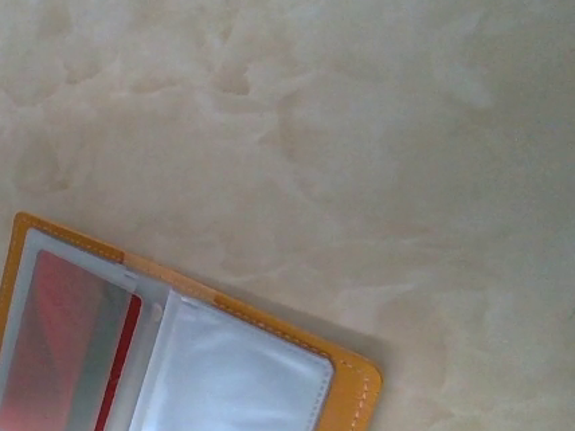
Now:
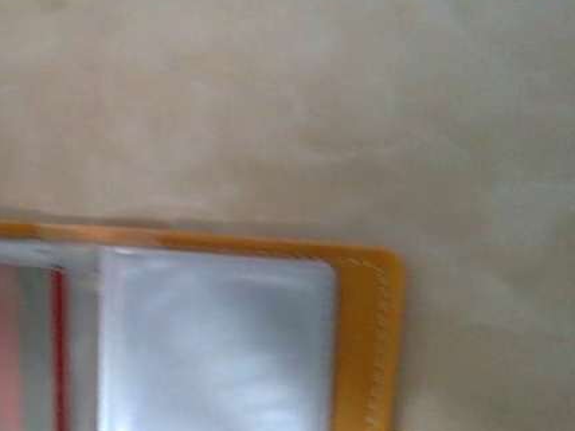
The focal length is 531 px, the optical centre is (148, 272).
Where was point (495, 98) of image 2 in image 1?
[327, 237]
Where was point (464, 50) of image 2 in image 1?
[306, 208]
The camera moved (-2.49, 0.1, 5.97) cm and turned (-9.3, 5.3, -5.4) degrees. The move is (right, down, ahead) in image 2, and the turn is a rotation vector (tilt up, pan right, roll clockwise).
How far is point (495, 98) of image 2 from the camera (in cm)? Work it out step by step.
In image 1: (327, 237)
Lens distortion: small
Without the rotation = (327, 237) rotated by (9.3, -5.3, 5.4) degrees = (283, 166)
Shift in x = 283 - 495 = -212 px
Pixels from centre = 283 - 148 = 135 px
Depth = (focal length * move right - pixels from centre * move ahead) / shift = (531 * (-2.49) - 135 * 5.97) / (-212) = (-1322.19 - 805.95) / (-212) = -2128.14 / (-212) = 10.0 cm
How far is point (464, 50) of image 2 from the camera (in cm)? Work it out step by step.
In image 1: (306, 208)
Lens distortion: small
Without the rotation = (306, 208) rotated by (9.3, -5.3, 5.4) degrees = (267, 134)
Shift in x = 267 - 464 = -197 px
Pixels from centre = 267 - 148 = 119 px
Depth = (focal length * move right - pixels from centre * move ahead) / shift = (531 * (-2.49) - 119 * 5.97) / (-197) = (-1322.19 - 710.43) / (-197) = -2032.62 / (-197) = 10.3 cm
